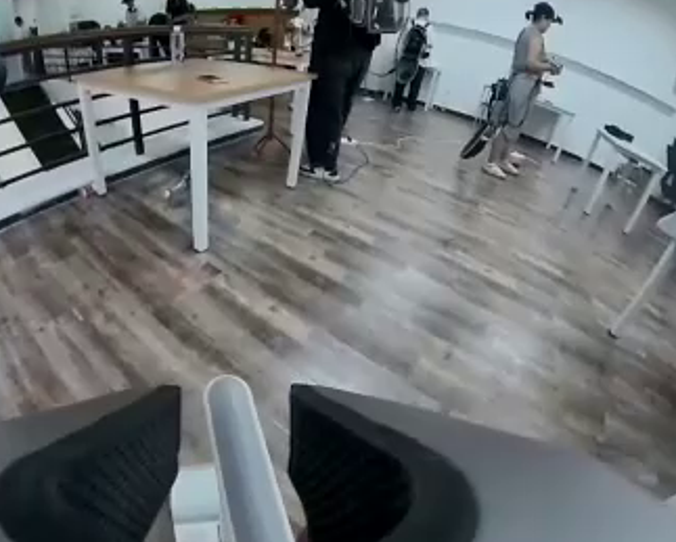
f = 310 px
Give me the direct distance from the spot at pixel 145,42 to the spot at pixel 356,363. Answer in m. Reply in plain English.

About 4.33 m, straight-line.

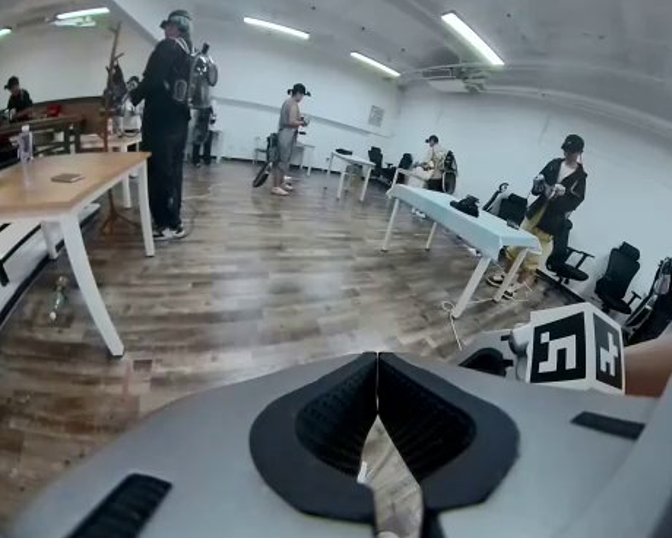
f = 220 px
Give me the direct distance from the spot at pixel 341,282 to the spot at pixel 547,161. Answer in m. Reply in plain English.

About 3.81 m, straight-line.

